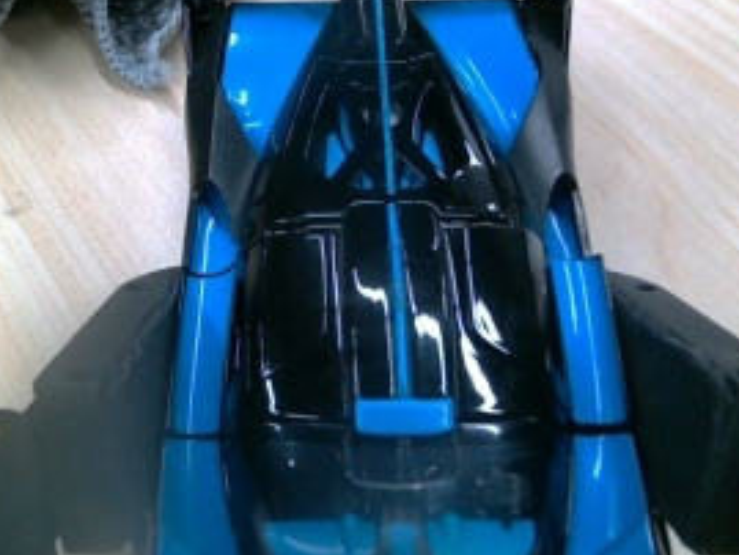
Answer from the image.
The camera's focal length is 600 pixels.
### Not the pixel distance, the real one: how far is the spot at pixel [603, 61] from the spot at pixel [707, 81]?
Close to 23 millimeters.

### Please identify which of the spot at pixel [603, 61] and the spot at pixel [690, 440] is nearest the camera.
The spot at pixel [690, 440] is nearer the lens.

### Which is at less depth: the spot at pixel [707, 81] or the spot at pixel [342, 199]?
Should be the spot at pixel [342, 199].

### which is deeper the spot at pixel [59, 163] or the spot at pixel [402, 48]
It's the spot at pixel [59, 163].

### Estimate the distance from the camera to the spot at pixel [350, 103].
It's roughly 82 millimeters from the lens.

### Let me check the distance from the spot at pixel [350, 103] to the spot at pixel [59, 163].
I get 78 millimeters.

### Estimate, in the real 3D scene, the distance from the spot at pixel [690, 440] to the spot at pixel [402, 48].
approx 62 millimeters

